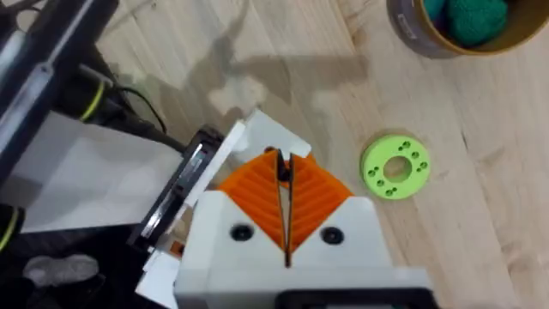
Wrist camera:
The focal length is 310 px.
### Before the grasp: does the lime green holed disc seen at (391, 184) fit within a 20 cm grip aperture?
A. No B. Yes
B

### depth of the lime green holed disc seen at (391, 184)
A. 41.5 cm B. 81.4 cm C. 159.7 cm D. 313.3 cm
A

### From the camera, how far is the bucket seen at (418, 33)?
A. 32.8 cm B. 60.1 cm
A

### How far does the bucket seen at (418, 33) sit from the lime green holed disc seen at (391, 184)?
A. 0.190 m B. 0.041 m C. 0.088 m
A

